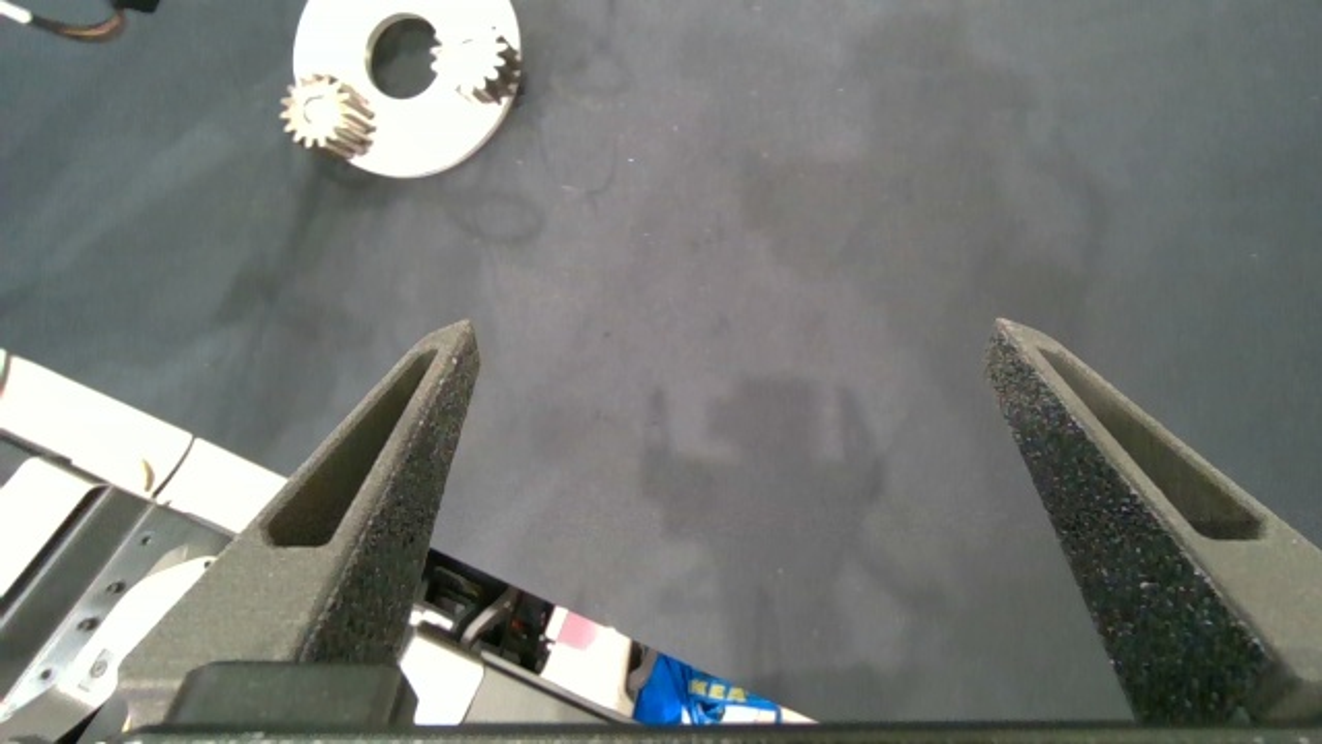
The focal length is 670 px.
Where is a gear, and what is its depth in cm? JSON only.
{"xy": [327, 112], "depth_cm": 38.7}
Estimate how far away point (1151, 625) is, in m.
0.082
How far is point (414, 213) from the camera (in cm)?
40.1
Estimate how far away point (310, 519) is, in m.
0.086
